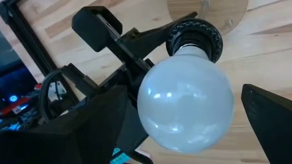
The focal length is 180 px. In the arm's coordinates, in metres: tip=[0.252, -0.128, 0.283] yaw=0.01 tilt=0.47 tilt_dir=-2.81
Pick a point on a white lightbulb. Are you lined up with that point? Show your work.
White lightbulb: pixel (185, 101)
Going straight down, the gripper lands at: (190, 92)
Error right in the image ≈ 0.003 m
Error up in the image ≈ 0.006 m, ignoring height (the point only appears below the landing spot because of the viewpoint)
Image right, in the arm's axes = (cos(yaw), sin(yaw)) = (cos(0.01), sin(0.01)) = (1.000, 0.010)
Image up, in the arm's axes = (-sin(yaw), cos(yaw)) = (-0.010, 1.000)
Move = error right * image right + error up * image up = 0.003 * (1.000, 0.010) + 0.006 * (-0.010, 1.000) = (0.003, 0.006) m
Target = tip + move = (0.252, -0.128) + (0.003, 0.006) = (0.255, -0.122) m
Length of the move = sqrt(0.003^2 + 0.006^2) = 0.007 m
Lined up (within 0.02 m)? 0.007 < 0.02, so yes
